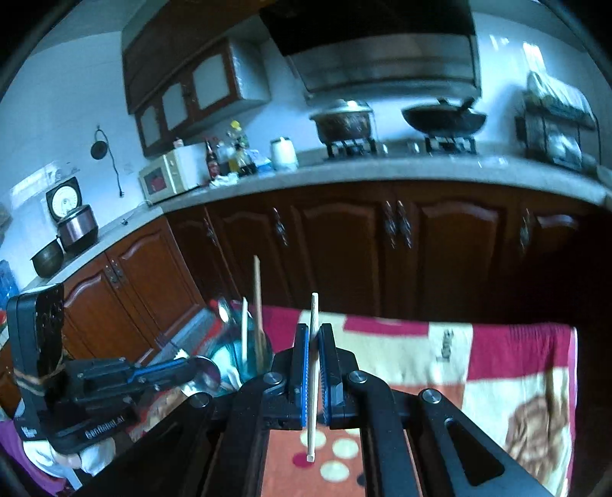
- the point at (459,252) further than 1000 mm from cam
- no
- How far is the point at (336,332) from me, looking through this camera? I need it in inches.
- 17.1 in
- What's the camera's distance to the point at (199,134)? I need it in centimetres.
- 137.2 cm
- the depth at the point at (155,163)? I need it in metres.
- 1.172 m
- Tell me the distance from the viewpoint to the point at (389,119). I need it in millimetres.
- 917 mm
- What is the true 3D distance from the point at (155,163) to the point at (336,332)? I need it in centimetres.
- 151.4 cm
